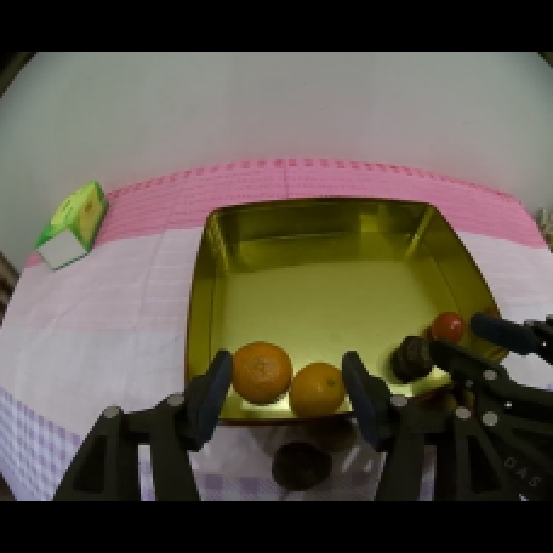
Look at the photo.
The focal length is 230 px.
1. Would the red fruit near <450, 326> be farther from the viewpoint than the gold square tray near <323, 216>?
No.
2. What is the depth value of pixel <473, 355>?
0.08m.
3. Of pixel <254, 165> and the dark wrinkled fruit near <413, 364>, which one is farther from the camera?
Pixel <254, 165>.
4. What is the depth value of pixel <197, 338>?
0.14m.
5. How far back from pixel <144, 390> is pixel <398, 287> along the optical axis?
0.05m.
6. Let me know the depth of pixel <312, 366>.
0.13m.
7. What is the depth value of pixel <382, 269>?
0.21m.
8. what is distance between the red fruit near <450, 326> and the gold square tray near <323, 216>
0.15m.
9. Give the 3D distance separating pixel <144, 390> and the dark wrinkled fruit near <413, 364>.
0.21m.
